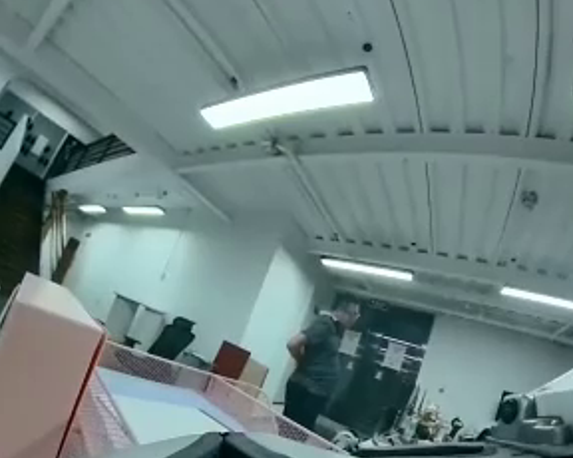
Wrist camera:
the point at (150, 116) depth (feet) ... 9.7
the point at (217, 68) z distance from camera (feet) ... 7.3
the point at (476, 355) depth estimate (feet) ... 14.2
